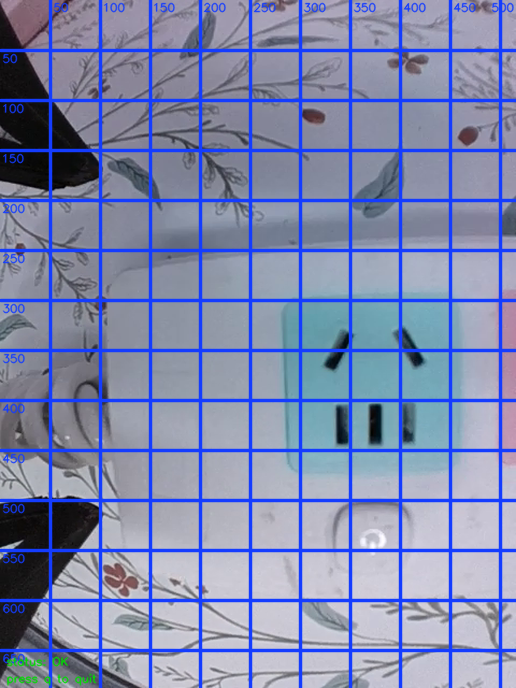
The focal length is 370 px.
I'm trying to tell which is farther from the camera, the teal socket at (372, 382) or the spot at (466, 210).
spot at (466, 210)
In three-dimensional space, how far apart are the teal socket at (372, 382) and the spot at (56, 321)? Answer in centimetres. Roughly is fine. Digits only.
11
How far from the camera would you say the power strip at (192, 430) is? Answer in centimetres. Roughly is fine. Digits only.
7
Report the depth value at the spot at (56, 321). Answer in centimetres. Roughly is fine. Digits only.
12
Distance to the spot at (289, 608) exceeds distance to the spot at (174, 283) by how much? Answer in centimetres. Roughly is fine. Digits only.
2
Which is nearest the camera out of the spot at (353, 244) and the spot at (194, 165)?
spot at (353, 244)
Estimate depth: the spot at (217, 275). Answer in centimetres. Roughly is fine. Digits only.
7
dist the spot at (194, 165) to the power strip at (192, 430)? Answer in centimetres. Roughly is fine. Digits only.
9
